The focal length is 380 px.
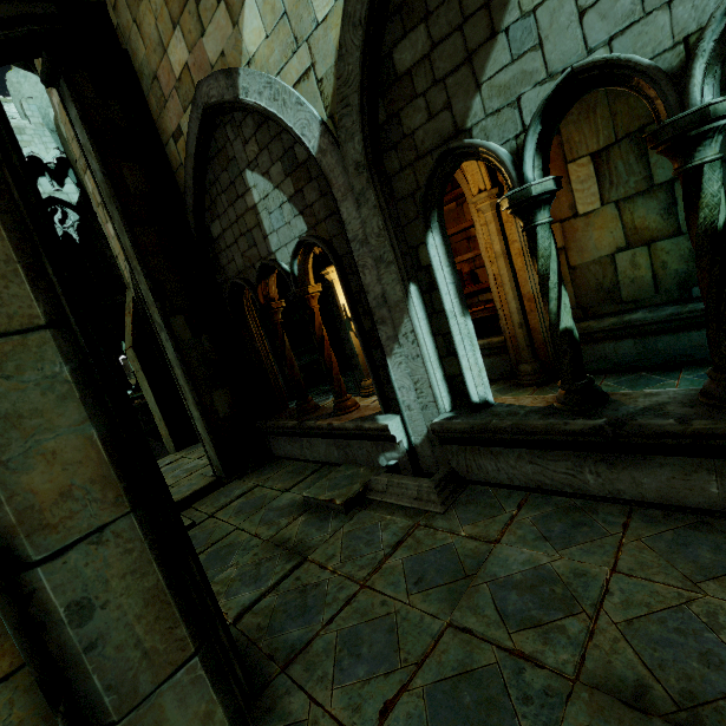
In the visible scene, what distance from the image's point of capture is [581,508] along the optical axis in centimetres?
311

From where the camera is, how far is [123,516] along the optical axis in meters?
1.87

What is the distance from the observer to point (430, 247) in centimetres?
354

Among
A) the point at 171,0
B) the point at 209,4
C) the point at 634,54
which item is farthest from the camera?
the point at 171,0

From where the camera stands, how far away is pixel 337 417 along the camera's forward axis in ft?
17.5

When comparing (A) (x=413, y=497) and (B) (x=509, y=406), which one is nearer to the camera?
(B) (x=509, y=406)

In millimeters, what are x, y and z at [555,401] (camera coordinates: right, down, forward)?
(1698, 345, 3294)

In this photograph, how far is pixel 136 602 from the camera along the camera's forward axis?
6.13 ft

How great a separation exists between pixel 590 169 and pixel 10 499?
282 inches

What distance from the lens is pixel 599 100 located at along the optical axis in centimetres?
526

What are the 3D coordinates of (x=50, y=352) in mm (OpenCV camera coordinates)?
(-1434, -48, 1758)

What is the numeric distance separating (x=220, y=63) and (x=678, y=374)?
23.5 feet

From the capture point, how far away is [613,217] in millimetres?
5575

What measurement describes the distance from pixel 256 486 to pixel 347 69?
5.44 m

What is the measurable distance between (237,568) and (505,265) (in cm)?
558

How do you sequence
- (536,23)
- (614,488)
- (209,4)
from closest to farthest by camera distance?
(536,23), (614,488), (209,4)

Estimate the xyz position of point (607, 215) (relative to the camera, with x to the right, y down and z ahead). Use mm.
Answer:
(3670, -2208, 5615)

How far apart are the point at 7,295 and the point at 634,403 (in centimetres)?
393

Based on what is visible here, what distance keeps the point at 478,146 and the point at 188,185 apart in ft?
16.4

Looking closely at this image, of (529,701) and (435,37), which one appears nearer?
(529,701)

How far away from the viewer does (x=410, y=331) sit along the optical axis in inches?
158

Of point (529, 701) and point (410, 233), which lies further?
point (410, 233)

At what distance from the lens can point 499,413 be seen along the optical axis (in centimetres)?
357
